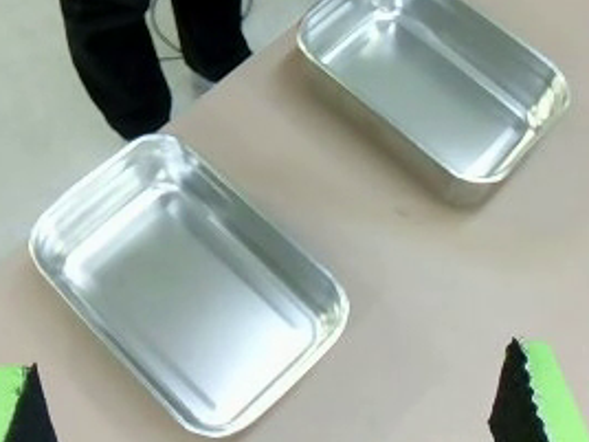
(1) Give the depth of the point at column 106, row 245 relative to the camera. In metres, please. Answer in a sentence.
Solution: The point at column 106, row 245 is at a depth of 0.535 metres.
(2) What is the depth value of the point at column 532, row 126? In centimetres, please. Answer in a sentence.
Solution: The point at column 532, row 126 is at a depth of 59.1 centimetres.
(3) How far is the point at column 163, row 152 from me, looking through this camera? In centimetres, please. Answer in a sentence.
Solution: The distance from the camera to the point at column 163, row 152 is 51.2 centimetres.
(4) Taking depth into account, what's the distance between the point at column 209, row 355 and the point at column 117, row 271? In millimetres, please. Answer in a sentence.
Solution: The Euclidean distance from the point at column 209, row 355 to the point at column 117, row 271 measures 85 millimetres.
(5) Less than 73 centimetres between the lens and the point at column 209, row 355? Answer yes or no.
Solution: Yes.
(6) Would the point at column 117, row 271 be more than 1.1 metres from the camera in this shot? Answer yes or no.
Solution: No.
